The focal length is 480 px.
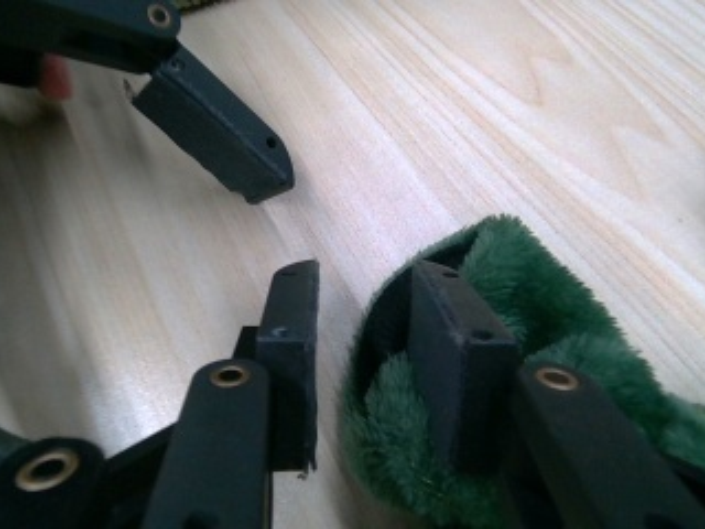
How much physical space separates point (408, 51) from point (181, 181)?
9.0cm

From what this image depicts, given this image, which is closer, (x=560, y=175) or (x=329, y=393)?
(x=329, y=393)

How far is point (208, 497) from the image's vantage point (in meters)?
0.047

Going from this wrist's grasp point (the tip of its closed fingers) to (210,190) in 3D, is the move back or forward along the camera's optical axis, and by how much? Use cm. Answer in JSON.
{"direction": "forward", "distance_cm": 2.6}

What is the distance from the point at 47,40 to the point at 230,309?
72 millimetres

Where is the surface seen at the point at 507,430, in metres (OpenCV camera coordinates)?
(0.022, 0.024, 0.070)

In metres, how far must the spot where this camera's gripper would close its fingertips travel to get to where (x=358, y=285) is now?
0.013

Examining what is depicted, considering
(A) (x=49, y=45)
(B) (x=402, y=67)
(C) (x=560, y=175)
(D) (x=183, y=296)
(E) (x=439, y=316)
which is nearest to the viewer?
(E) (x=439, y=316)

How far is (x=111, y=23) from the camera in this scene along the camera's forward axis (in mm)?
96

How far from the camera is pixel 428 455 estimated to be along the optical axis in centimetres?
7.7

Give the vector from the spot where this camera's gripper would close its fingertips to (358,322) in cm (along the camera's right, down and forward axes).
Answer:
(0.1, 0.8, 0.4)

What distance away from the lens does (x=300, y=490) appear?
0.337ft

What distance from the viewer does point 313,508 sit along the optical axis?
0.332ft

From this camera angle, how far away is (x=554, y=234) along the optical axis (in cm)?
13.4

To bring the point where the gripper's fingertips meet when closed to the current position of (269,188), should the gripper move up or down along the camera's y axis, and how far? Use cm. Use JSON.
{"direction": "up", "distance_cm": 2.6}

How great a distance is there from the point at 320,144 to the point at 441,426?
9.8 centimetres

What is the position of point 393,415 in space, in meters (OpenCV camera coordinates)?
(0.007, 0.025, 0.081)

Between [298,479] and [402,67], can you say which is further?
[402,67]

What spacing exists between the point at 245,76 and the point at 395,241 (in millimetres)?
81

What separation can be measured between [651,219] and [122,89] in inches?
6.64

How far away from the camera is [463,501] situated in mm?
73

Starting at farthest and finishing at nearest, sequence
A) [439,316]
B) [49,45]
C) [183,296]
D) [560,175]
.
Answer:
[560,175], [183,296], [49,45], [439,316]

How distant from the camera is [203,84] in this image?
11.0 cm

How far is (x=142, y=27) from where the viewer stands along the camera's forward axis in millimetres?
100

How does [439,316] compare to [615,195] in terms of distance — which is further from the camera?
[615,195]

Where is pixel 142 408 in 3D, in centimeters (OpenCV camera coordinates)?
(-5.0, 3.4, 11.0)

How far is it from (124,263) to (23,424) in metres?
0.046
